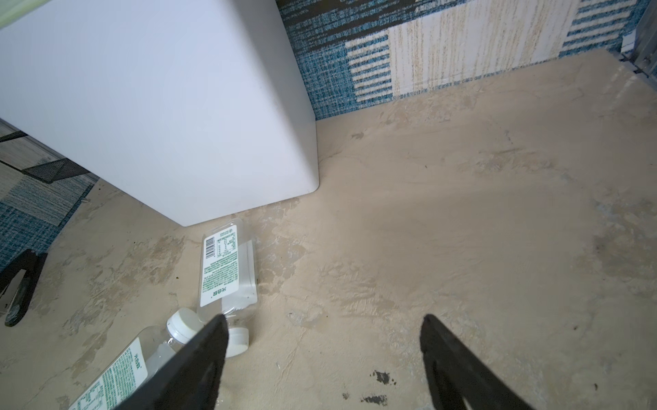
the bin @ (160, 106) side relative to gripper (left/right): left
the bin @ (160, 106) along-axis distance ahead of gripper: 7 inches
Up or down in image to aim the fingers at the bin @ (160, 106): up
